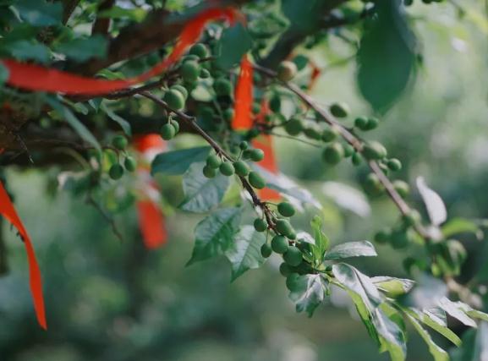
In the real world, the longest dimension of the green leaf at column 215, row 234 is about 0.07 m.
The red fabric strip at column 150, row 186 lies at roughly 1.55 m from the camera.
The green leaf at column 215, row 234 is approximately 0.04 m in width.
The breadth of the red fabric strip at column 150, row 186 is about 0.03 m.
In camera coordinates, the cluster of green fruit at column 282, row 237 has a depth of 0.95 m.
